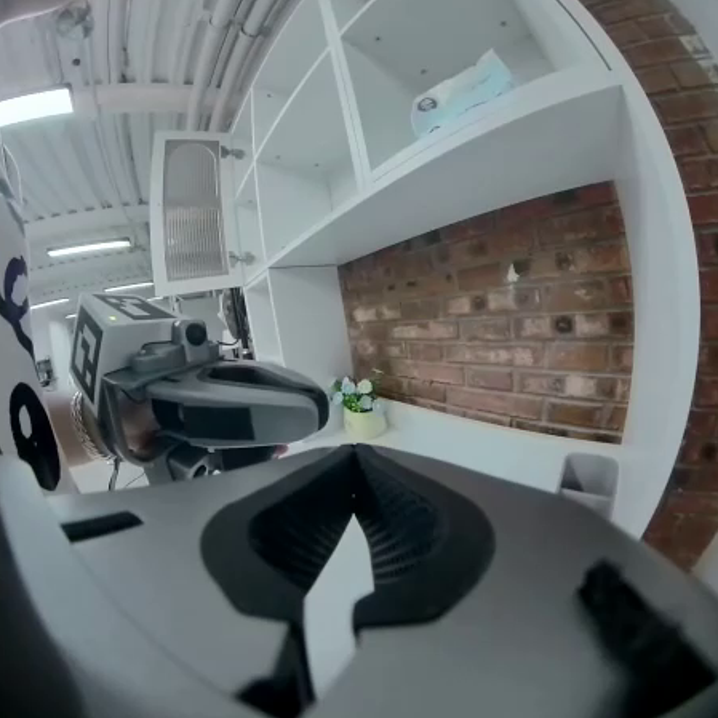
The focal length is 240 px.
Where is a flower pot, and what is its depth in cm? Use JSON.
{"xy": [362, 426], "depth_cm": 63.8}
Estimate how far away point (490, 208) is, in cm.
37.7
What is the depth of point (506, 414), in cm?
48.6
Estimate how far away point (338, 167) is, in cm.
67.7
